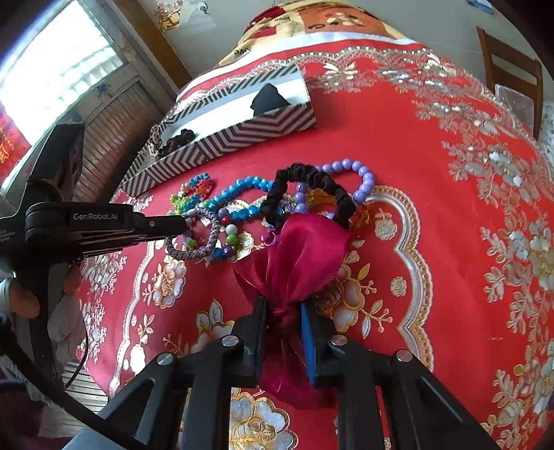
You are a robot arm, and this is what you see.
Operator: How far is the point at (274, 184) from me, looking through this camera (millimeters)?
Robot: I'd estimate 163 mm.
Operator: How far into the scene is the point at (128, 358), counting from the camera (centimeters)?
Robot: The camera is 16.0 cm from the point at (128, 358).
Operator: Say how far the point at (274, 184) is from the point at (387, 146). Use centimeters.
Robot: Around 11.9 cm, point to point.
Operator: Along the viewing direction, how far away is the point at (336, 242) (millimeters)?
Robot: Its depth is about 119 mm.
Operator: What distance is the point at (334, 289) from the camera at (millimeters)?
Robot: Maybe 131 mm.
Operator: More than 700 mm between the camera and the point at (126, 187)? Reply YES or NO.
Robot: NO
